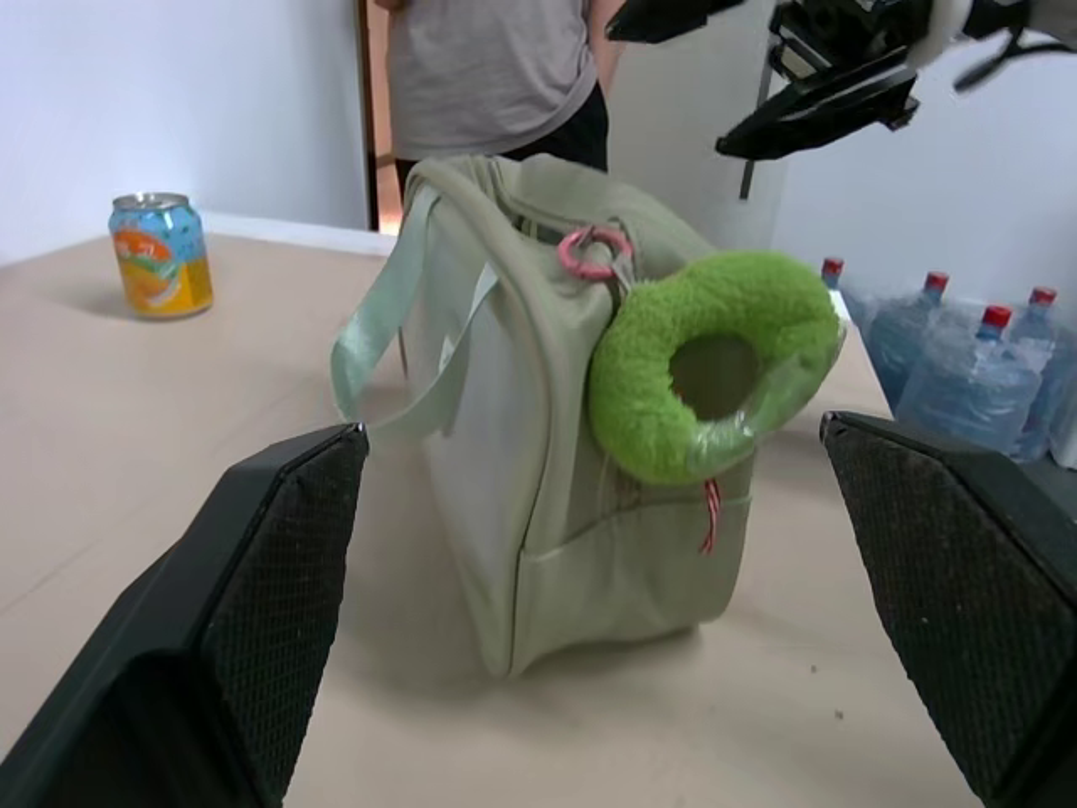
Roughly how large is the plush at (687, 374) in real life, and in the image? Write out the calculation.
True span ≈ 8.3 cm
Edges: (605, 447), (808, 268)
Span in the image = √((808 − 605)² + (447 − 268)²) = 271 px
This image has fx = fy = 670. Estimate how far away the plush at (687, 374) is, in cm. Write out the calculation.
Distance = focal length × true span ÷ span in the image = 670 × 8.3 ÷ 271 = 20.5 cm
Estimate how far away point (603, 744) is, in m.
0.228
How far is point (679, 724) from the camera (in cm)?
23.6
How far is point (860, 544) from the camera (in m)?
0.093
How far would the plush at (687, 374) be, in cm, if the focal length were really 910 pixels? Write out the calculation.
Distance = focal length × true span ÷ span in the image = 910 × 8.3 ÷ 271 = 27.9 cm
